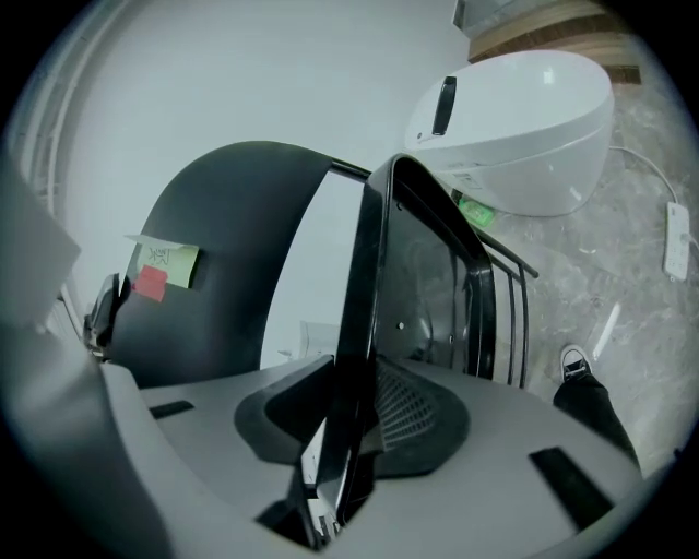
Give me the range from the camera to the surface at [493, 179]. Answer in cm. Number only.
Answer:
37.5
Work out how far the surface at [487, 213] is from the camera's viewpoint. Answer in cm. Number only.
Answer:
65.1
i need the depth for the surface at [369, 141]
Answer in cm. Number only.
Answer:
61.4
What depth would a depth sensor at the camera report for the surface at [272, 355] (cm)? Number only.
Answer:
85.8
